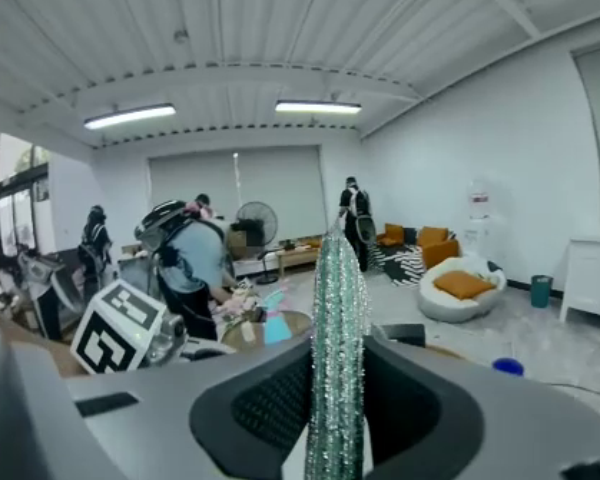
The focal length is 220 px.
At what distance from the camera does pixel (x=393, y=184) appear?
approx. 3.77 metres
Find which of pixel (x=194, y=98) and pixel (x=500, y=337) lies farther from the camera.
pixel (x=194, y=98)
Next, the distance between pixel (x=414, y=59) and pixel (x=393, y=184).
approx. 2.24 metres
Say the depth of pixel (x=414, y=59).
approx. 1.90 metres
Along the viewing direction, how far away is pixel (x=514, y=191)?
approx. 1.64 metres
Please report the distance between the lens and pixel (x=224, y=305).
approx. 1.23 metres
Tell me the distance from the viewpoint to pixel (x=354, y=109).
approx. 2.70 metres
